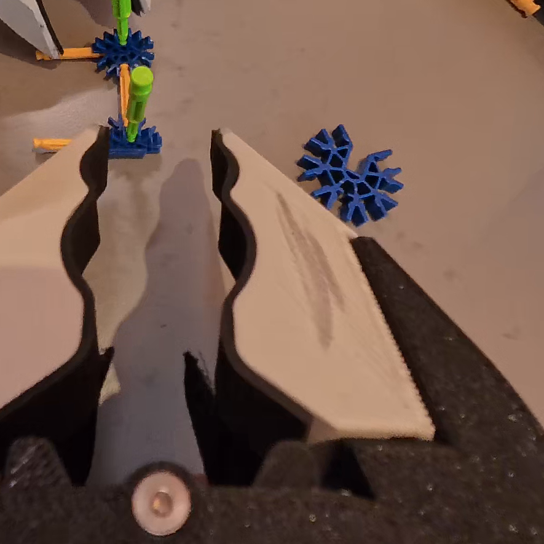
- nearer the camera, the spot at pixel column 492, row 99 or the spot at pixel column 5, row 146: The spot at pixel column 5, row 146
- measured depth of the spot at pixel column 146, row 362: 6.0 inches
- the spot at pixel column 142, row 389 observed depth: 5.9 inches
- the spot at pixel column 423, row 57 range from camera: 8.5 inches
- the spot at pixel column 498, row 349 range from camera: 7.7 inches
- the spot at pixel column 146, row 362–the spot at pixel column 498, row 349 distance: 4.7 inches
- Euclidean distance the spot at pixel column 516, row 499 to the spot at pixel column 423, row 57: 7.6 inches
